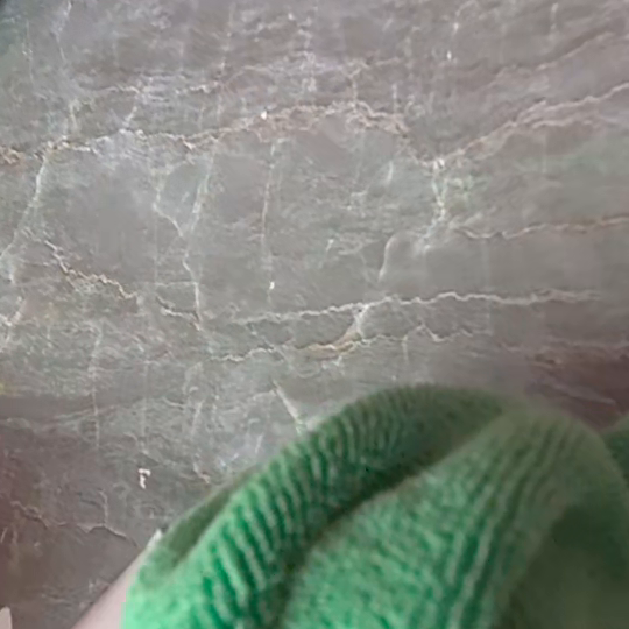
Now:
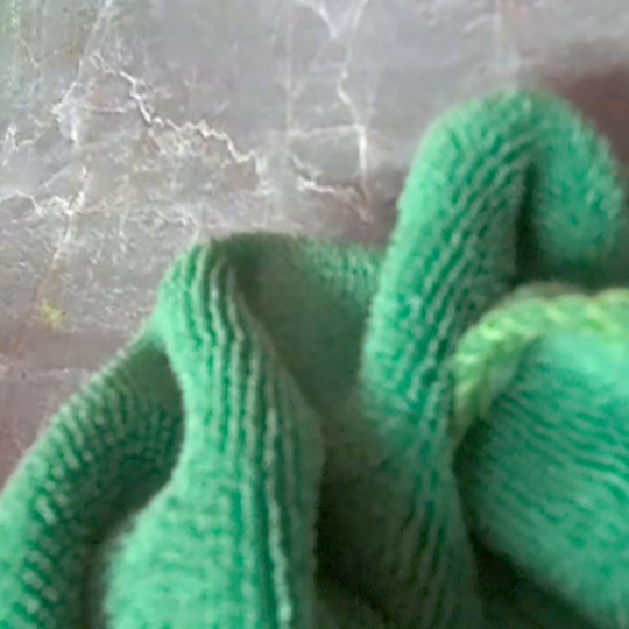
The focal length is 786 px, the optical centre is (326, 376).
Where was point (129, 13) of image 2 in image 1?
[50, 207]
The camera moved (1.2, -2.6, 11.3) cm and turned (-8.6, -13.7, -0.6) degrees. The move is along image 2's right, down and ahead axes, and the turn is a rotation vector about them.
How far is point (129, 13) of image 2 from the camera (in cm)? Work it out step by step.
In image 1: (50, 207)
Lens distortion: small, but non-square pixels can throw off triangulation
Depth ≈ 16.4 cm
